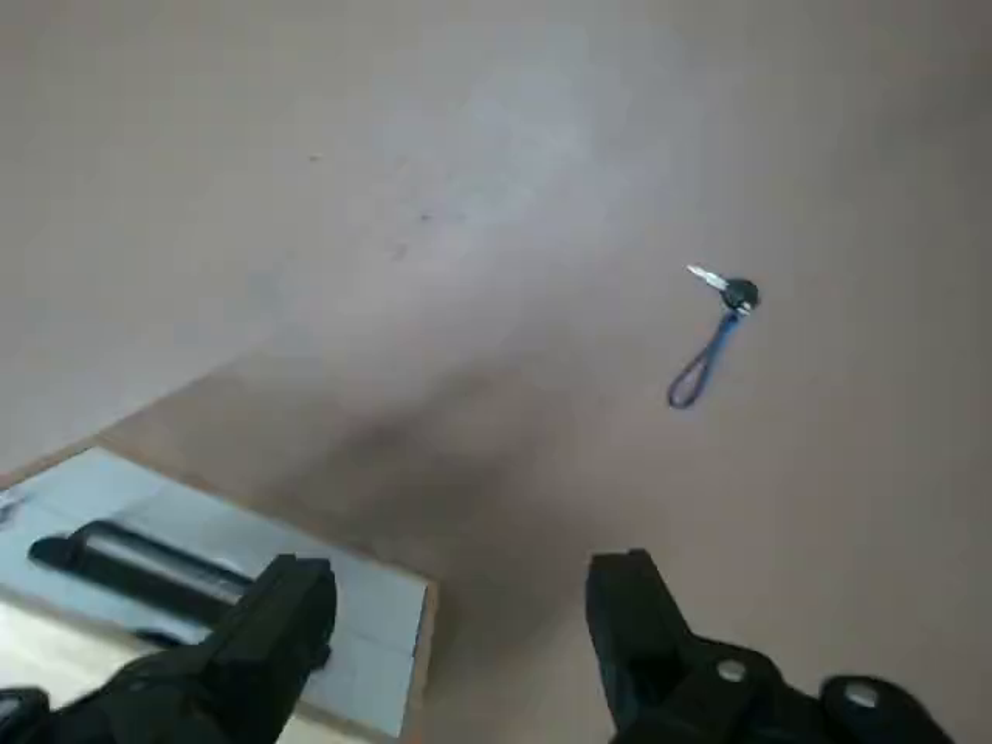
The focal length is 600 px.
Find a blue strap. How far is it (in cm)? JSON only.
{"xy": [693, 378], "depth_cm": 53.9}
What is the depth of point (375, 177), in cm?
49.6
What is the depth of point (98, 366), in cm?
52.3
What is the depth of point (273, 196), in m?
0.497
